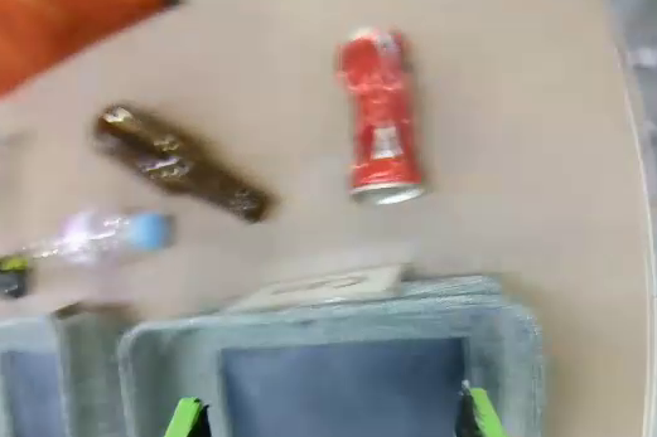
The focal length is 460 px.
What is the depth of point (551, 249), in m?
0.301
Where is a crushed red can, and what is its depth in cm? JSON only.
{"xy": [372, 67], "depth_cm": 30.2}
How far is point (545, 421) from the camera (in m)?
0.303
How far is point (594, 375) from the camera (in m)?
0.291
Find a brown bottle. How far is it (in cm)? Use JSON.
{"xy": [131, 135], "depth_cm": 36.6}
